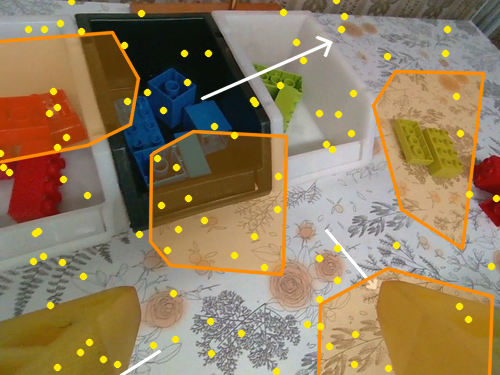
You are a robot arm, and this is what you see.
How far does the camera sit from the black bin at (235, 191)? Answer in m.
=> Approx. 0.256 m.
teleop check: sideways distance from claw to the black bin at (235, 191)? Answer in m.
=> Left 0.017 m.
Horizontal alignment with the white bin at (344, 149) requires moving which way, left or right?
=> Right.
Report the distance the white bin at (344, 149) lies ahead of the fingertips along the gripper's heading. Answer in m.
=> Approx. 0.215 m.
